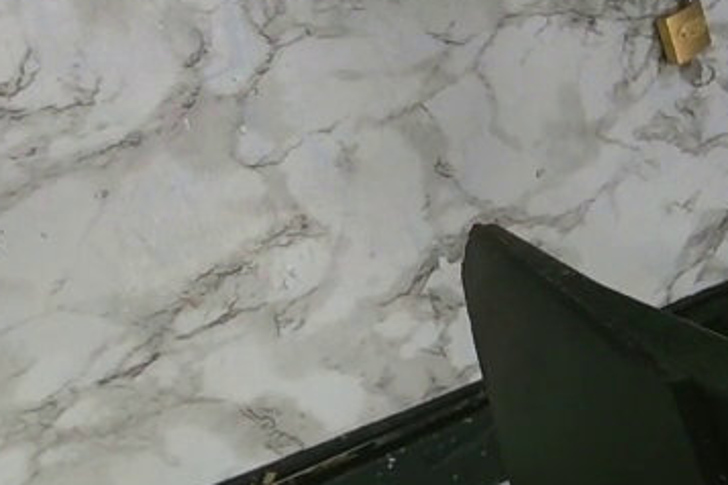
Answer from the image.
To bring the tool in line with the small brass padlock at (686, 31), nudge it right.
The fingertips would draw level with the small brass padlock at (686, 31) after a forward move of 11 inches.
